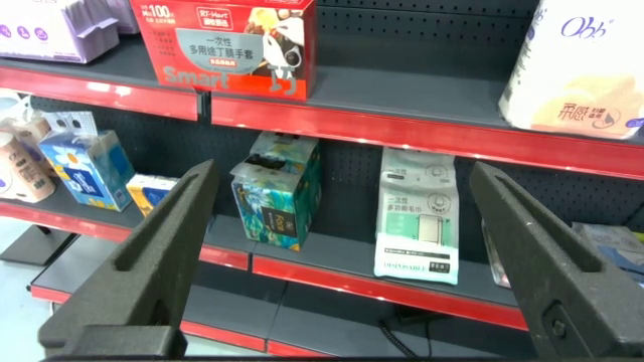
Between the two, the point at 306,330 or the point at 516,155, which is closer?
the point at 516,155

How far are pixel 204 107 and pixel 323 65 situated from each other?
204mm

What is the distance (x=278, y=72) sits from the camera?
17.12 inches

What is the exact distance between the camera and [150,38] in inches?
17.32

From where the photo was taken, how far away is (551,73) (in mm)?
363

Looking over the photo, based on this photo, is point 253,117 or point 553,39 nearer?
point 553,39

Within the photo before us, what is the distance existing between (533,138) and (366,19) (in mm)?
372

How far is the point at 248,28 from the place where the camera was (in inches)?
16.01

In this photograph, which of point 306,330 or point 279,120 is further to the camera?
point 306,330

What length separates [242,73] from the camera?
17.48 inches

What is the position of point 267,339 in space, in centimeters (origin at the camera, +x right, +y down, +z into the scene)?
(-15.0, 41.1, 88.7)

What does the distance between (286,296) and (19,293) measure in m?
0.862

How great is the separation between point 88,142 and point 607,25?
2.827ft

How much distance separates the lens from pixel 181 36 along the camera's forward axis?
1.411 feet

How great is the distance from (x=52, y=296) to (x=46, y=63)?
74.8 cm

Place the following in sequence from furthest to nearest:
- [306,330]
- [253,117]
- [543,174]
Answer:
1. [306,330]
2. [543,174]
3. [253,117]

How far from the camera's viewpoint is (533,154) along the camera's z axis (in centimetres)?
41.3

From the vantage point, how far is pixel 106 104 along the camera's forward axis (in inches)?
19.99

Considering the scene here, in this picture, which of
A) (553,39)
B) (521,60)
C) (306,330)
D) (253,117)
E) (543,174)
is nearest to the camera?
(553,39)

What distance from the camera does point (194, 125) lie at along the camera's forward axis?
2.726 ft

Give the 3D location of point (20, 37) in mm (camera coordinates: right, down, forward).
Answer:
(-469, -233, 509)

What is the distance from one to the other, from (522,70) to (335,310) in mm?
782

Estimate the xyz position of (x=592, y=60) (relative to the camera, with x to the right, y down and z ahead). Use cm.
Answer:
(28.5, -13.5, 34.7)
